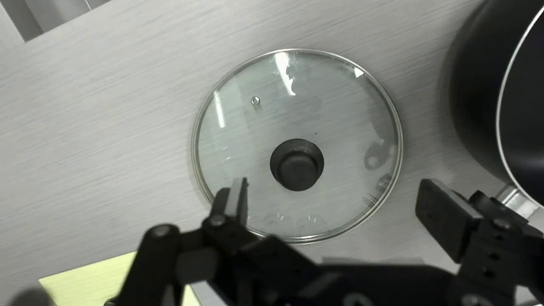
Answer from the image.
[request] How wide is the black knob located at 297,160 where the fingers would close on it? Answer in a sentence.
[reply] A grasp on the black knob located at 297,160 requires a jaw opening of about 5.5 centimeters.
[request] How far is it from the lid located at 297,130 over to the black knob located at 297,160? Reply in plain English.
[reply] Straight-line distance, the lid located at 297,130 to the black knob located at 297,160: 6.6 centimeters.
